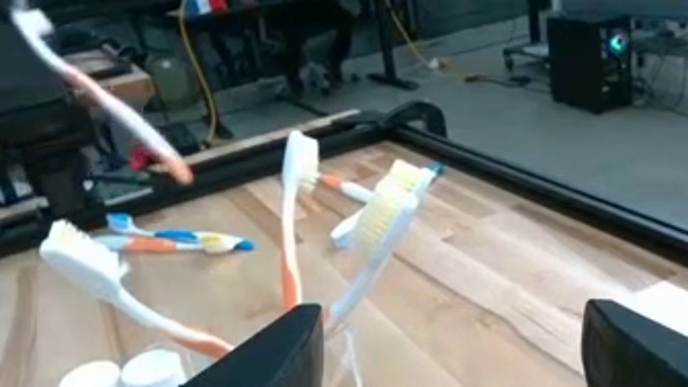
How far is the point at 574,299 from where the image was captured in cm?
41.8

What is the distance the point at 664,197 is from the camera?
237.8 cm

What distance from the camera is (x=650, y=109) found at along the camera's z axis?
3330 millimetres

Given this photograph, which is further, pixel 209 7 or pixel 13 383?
pixel 209 7

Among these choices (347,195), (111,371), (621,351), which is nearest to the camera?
(621,351)

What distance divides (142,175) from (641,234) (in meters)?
0.547

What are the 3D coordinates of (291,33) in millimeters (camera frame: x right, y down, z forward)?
(-295, -935, 4016)

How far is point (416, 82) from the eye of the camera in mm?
4466

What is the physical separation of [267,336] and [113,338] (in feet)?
1.424

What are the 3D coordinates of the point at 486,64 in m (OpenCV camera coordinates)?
(0.993, -0.892, 4.608)

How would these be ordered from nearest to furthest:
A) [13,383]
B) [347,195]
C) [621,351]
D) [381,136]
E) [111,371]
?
1. [621,351]
2. [111,371]
3. [13,383]
4. [347,195]
5. [381,136]

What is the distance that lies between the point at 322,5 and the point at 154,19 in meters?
0.956

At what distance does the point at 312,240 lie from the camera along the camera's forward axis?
23.09 inches

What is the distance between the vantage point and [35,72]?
649mm

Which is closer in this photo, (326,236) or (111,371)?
(111,371)

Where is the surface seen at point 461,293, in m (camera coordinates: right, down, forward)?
(0.082, 0.069, 0.452)

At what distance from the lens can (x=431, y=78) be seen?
14.822 feet

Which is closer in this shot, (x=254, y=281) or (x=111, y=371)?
(x=111, y=371)

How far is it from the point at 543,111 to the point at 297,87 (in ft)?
5.007

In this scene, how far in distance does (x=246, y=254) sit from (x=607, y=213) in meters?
0.300

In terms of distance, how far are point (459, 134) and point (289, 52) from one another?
119.8cm

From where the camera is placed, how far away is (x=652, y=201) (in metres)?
2.361

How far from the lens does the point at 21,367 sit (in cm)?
47.7
